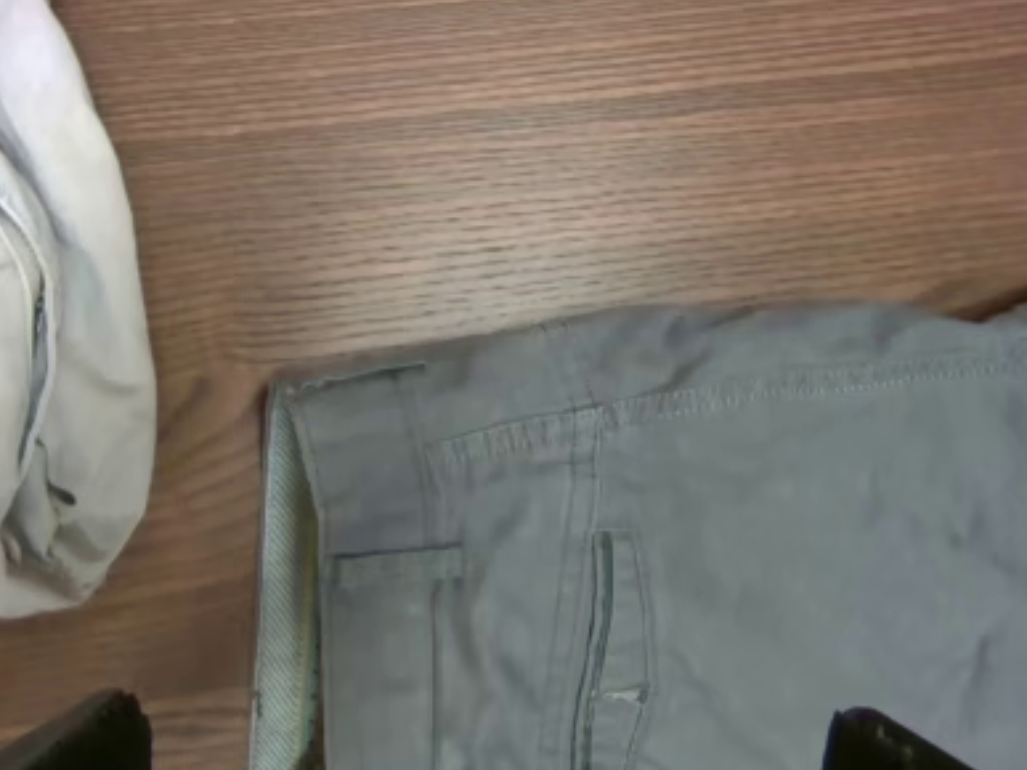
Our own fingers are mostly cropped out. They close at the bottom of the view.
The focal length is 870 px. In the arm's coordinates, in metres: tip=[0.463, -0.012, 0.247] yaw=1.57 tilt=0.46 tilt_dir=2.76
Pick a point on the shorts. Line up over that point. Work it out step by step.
Shorts: pixel (781, 596)
Going straight down, the gripper lands at: (373, 500)
Error right in the picture ≈ 0.173 m
Error up in the picture ≈ -0.043 m
Picture right, in the arm's axes = (cos(yaw), sin(yaw)) = (cos(1.57), sin(1.57)) = (0.001, 1.000)
Picture up, in the arm's axes = (-sin(yaw), cos(yaw)) = (-1.000, 0.001)
Move = error right · picture right + error up · picture up = 0.173 · (0.001, 1.000) + (-0.043) · (-1.000, 0.001) = (0.043, 0.173) m
Target = tip + move = (0.463, -0.012) + (0.043, 0.173) = (0.506, 0.161) m
Length of the move = √(0.043² + 0.173²) = 0.178 m
Lined up to begin with (within 0.02 m)? 0.178 ≥ 0.02, so no
